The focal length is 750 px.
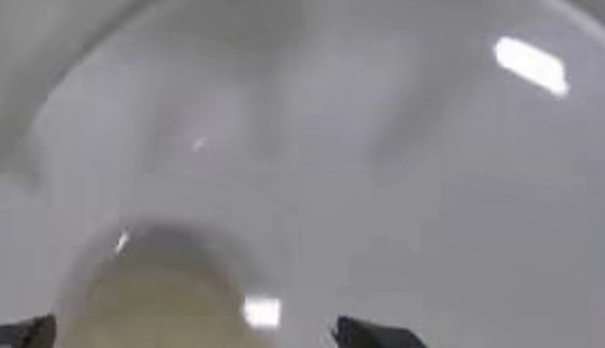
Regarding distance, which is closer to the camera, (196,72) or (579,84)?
(196,72)

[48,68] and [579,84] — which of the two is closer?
[48,68]

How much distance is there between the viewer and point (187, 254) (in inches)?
11.73

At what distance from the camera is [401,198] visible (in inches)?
12.48

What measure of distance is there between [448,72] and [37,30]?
0.165m

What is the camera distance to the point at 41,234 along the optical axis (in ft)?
0.907

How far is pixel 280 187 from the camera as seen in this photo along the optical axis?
30.5cm

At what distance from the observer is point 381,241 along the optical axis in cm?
31.7

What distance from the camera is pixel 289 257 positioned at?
309mm

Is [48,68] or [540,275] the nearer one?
[48,68]

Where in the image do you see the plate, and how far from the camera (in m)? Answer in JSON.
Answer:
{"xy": [603, 167], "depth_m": 0.328}

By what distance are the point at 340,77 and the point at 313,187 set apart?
4.5 centimetres

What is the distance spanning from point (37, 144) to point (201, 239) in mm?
76

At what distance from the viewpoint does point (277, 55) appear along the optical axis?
0.295m

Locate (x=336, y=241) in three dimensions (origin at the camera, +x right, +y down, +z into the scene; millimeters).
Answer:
(12, 27, 313)

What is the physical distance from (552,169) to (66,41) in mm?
204

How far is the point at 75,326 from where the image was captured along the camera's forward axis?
28.4 centimetres

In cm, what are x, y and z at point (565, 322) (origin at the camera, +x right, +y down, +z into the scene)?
(10.6, 6.2, 33.6)
